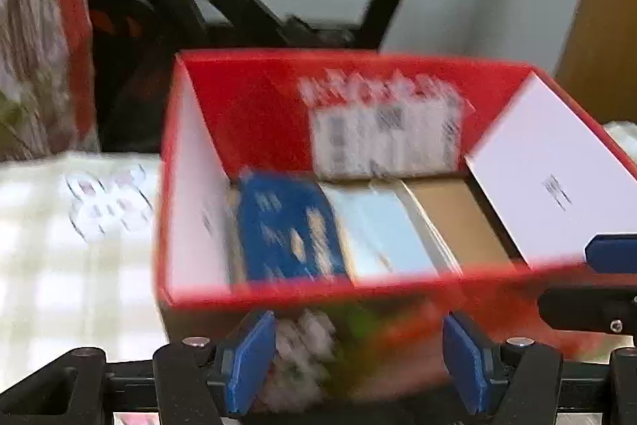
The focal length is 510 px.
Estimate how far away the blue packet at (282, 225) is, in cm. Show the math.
True size: about 7.1 cm
Opposite edges: (237, 227), (335, 223)
Size in the image = sqrt((335 - 237)^2 + (227 - 223)^2) = 98 px
Distance from the camera = focal length * true size / size in the image = 510 * 7.1 / 98 = 36.9 cm
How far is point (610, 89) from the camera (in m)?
0.766
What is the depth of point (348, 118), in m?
0.417
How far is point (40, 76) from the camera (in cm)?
71.1
